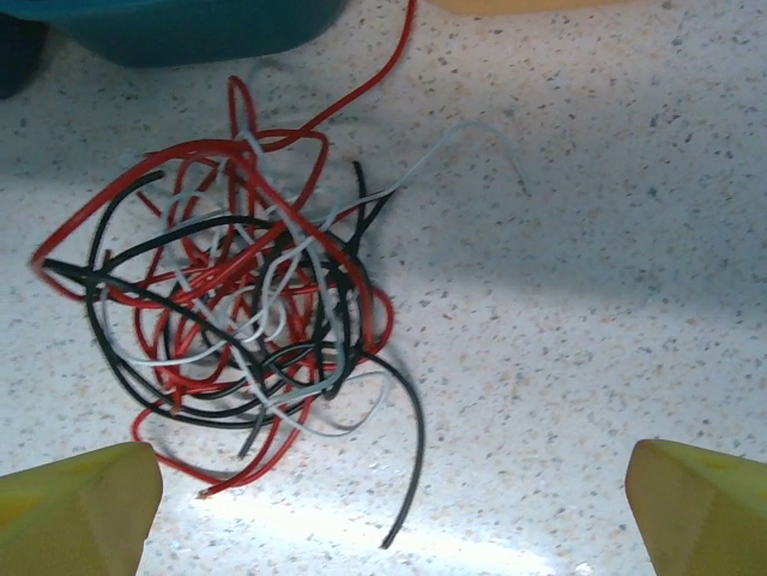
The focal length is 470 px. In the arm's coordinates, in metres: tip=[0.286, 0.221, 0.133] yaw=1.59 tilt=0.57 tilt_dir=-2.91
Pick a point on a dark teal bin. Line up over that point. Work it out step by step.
Dark teal bin: at (134, 33)
Going straight down, the gripper lands at: (426, 395)
Gap right in the image: about -0.114 m
Gap up in the image: about 0.152 m
Image right, in the arm's axes = (cos(yaw), sin(yaw)) = (cos(1.59), sin(1.59)) = (-0.019, 1.000)
Image up, in the arm's axes = (-sin(yaw), cos(yaw)) = (-1.000, -0.019)
Move = gap right * image right + gap up * image up = -0.114 * (-0.019, 1.000) + 0.152 * (-1.000, -0.019) = (-0.150, -0.117) m
Target = tip + move = (0.286, 0.221) + (-0.150, -0.117) = (0.136, 0.104) m
Distance to move = sqrt((-0.150)^2 + (-0.117)^2) = 0.190 m
Lined up to begin with (within 0.02 m)? 0.190 >= 0.02, so no
